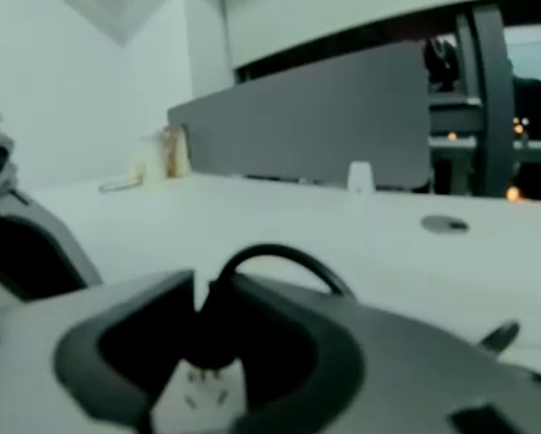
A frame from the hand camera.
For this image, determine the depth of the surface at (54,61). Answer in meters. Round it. around 0.76 meters
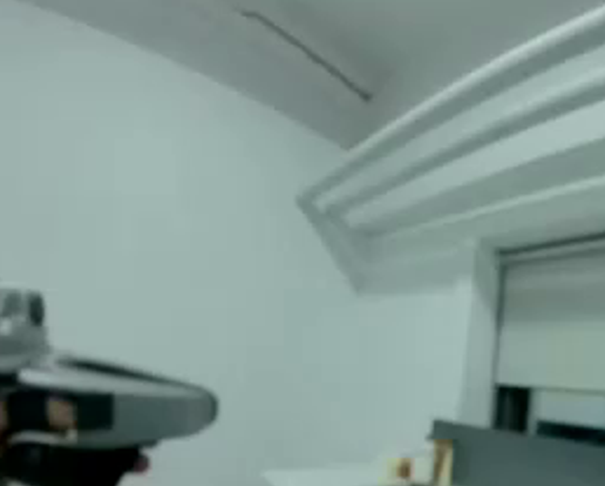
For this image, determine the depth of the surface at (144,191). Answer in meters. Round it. around 1.64 meters
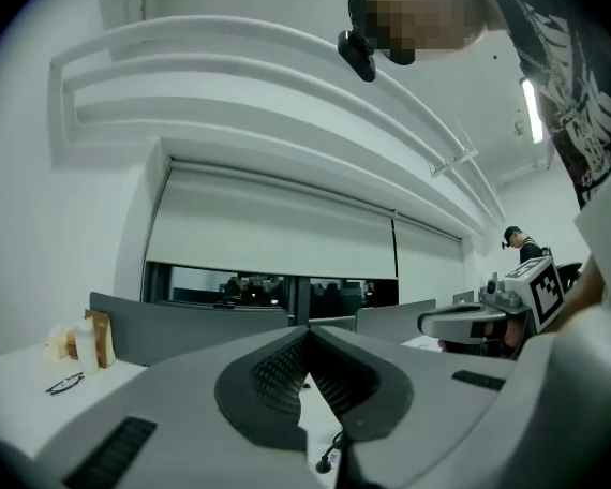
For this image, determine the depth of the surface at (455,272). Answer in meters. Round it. around 1.73 meters
